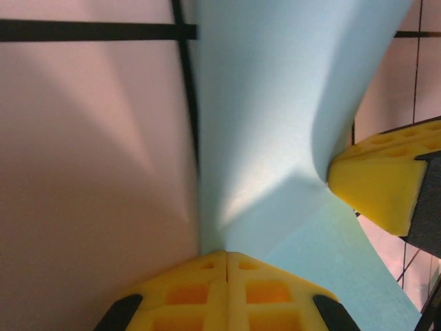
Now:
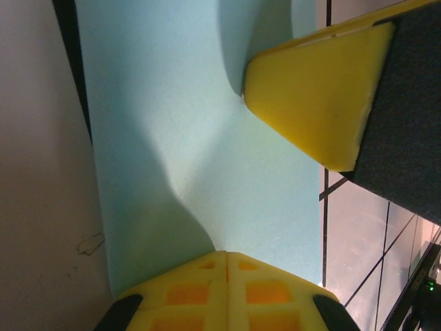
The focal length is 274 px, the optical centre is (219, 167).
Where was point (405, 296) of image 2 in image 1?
[427, 313]
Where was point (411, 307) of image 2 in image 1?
[433, 324]
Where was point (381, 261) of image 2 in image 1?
[401, 278]
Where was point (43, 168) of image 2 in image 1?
[175, 214]
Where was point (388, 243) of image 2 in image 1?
[407, 260]
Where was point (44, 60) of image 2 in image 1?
[180, 143]
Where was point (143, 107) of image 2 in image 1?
[231, 166]
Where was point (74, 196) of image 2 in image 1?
[189, 232]
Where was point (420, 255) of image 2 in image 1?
[439, 271]
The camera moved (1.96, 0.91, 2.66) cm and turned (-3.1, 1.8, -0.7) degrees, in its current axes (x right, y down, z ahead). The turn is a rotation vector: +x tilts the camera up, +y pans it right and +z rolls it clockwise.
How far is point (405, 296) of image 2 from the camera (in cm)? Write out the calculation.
Same point in image 1: (427, 313)
Lens distortion: small
Corrected for the turn = (427, 313) rotated by (3.1, -1.8, 0.7) degrees = (407, 294)
Parallax in x = 407 - 405 = 2 px, too small to triangulate
Estimated depth ~ 31.9 cm
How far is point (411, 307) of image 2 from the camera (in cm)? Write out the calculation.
Same point in image 1: (433, 324)
Lens distortion: small
Corrected for the turn = (433, 324) rotated by (3.1, -1.8, 0.7) degrees = (412, 304)
Parallax in y = 304 - 307 = -3 px, too small to triangulate
Estimated depth ~ 32.1 cm
